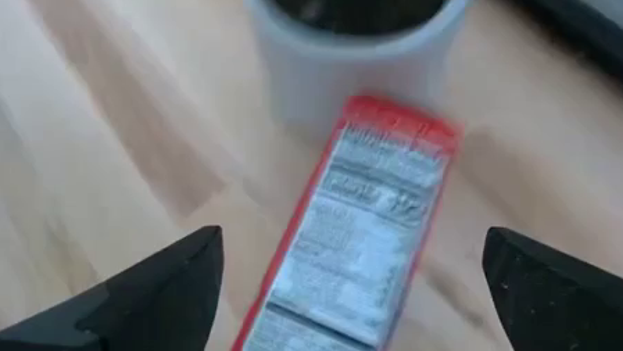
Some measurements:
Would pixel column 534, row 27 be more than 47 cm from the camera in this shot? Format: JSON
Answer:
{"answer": false}
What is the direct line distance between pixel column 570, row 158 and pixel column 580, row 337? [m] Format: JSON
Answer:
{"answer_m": 0.182}
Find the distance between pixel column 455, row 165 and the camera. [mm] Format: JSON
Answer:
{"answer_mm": 233}
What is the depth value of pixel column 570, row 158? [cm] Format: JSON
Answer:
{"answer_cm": 22.9}
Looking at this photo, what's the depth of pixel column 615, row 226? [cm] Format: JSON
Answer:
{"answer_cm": 21.2}
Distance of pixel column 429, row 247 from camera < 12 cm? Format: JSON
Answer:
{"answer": false}
